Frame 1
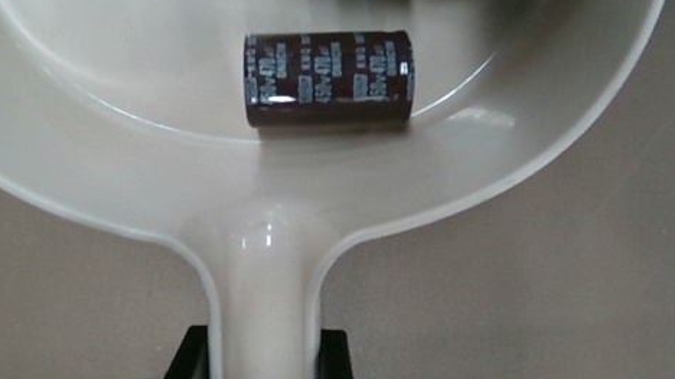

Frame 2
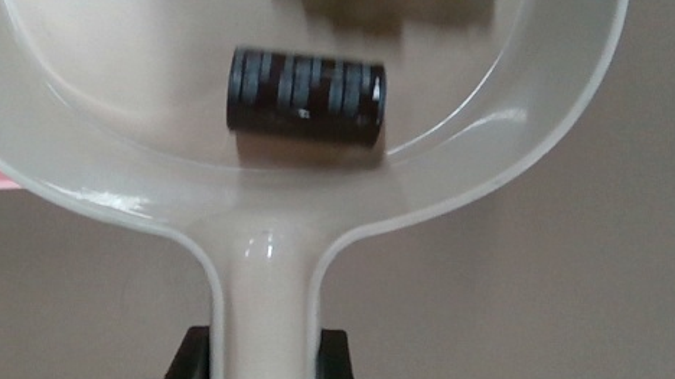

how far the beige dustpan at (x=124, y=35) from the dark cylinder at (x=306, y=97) 62mm
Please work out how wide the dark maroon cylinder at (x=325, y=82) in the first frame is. 28mm
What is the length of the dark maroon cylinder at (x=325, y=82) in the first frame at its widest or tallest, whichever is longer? 51mm
